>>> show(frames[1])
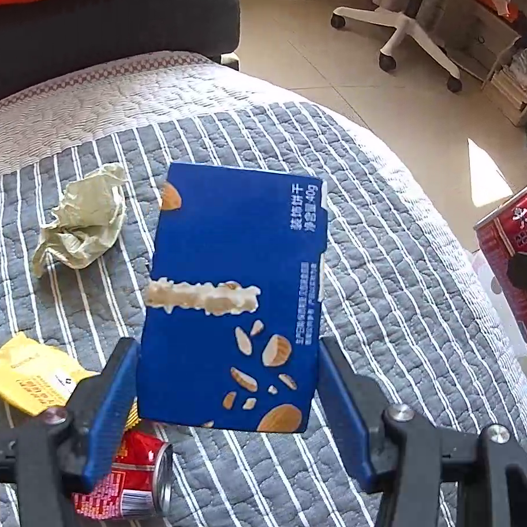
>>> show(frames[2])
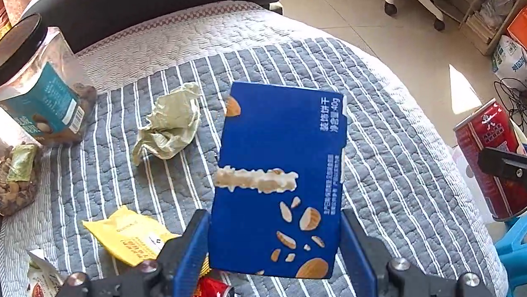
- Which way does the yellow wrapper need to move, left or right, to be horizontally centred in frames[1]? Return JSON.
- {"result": "right"}
